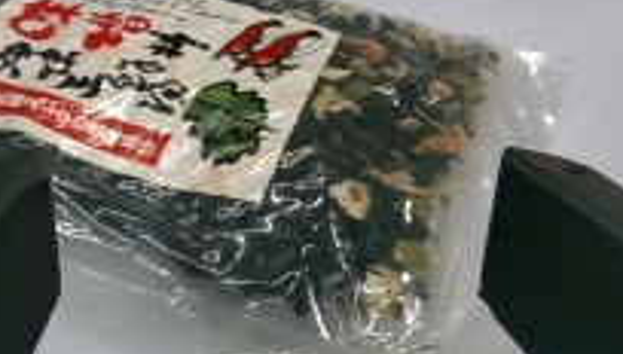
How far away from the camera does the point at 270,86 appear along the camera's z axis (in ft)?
0.719

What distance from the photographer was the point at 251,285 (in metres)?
0.172

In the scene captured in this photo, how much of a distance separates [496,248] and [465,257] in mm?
99

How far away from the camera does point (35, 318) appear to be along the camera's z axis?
90mm

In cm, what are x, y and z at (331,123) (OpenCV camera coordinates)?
(0.6, -1.7, 21.2)

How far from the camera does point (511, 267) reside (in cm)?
10.3

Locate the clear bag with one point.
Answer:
[178, 132]

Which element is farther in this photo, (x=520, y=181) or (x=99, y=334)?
(x=99, y=334)

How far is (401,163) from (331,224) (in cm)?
3.9

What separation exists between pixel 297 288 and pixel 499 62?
15.3 cm

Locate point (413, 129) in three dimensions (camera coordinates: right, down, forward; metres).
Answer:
(0.033, -0.015, 0.227)

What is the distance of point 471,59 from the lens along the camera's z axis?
0.892 ft

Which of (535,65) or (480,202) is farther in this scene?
(535,65)

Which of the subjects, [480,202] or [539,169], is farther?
[480,202]

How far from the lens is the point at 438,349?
173 millimetres

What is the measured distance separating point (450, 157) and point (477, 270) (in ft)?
0.135

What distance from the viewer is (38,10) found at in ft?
0.782

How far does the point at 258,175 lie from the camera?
191 mm
